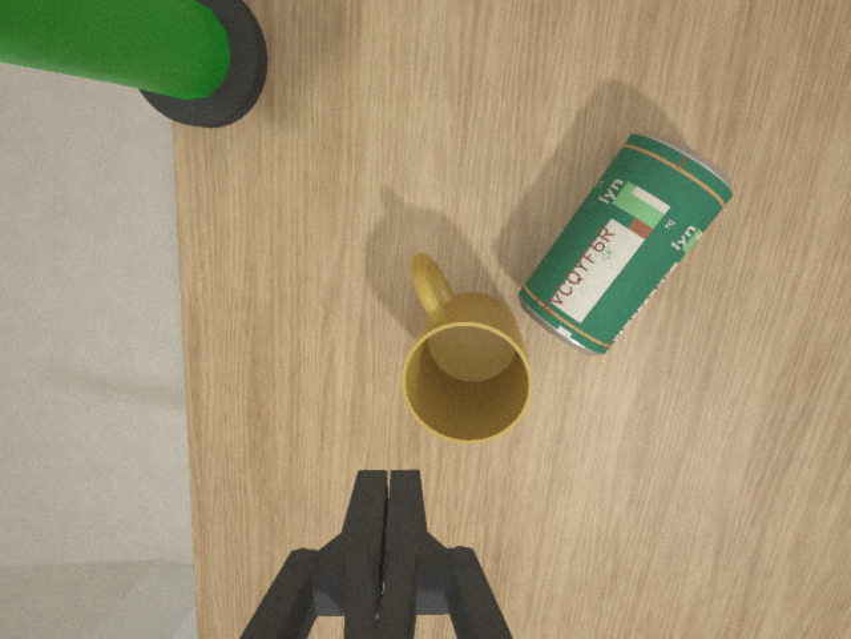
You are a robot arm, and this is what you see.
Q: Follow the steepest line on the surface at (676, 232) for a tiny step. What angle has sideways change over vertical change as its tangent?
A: approx. 68 degrees
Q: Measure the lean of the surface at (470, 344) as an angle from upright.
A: approx. 90 degrees
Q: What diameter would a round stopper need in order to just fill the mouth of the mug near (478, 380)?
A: approx. 2.7 inches
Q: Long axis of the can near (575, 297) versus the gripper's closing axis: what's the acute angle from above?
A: approx. 58 degrees
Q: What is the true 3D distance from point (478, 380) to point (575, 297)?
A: approx. 4.4 inches
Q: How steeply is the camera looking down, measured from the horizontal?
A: approx. 72 degrees
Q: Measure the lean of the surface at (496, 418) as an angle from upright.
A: approx. 1 degree
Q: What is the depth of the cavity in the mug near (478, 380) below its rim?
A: approx. 3.2 inches
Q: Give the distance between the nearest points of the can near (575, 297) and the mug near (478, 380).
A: approx. 0.4 inches
